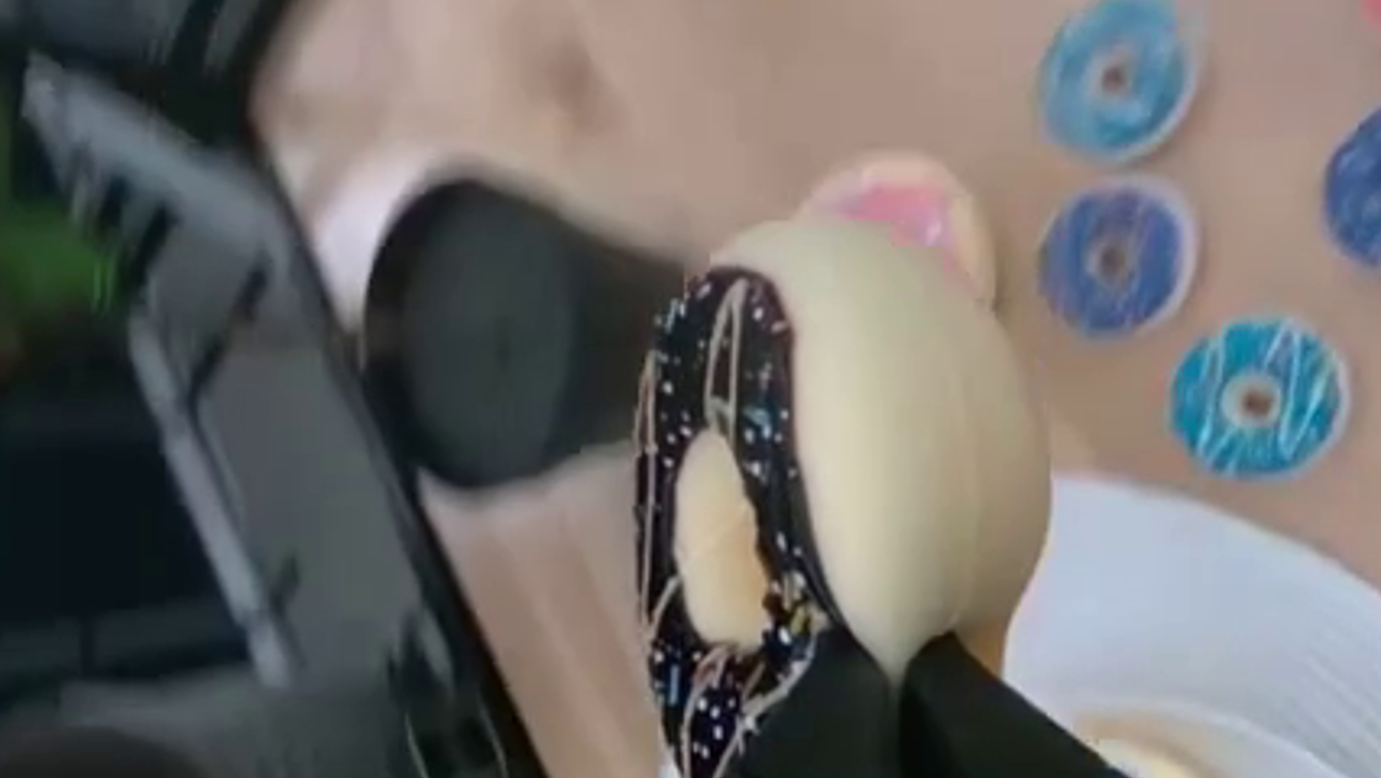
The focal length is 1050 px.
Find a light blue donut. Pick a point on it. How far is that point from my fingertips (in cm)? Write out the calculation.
Where the fingertips would meet: at (884, 697), depth ≈ 10.9 cm
Light blue donut: at (1107, 124), depth ≈ 32.2 cm
Ahead = object depth − fingertip depth = 32.2 − 10.9 = 21.3 cm
Right of the fingertips ≈ 9.0 cm
Down from the fingertips ≈ -14.0 cm
Total distance = √(ahead² + right² + down²) = √(21.3² + 9.0² + (-14.0)²) = 27.0 cm
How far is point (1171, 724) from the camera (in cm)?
33.1
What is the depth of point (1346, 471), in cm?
30.3
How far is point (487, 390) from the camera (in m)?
0.39
